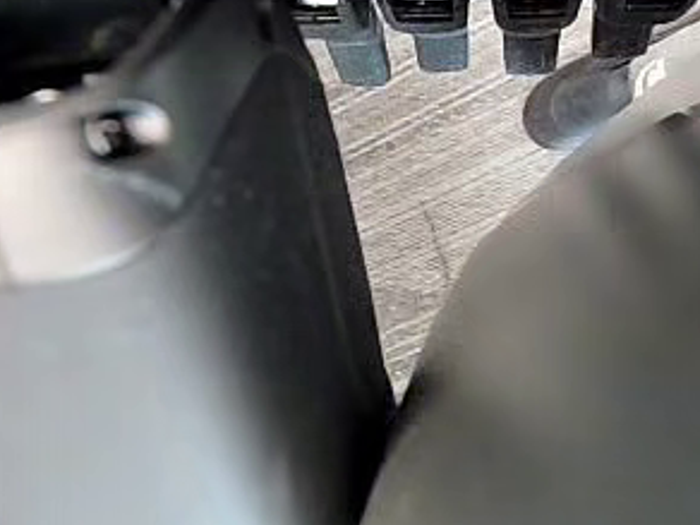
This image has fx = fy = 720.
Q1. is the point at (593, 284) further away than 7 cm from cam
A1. Yep

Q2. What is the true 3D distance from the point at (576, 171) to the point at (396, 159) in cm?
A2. 56.4

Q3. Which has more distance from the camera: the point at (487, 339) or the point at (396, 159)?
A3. point at (396, 159)

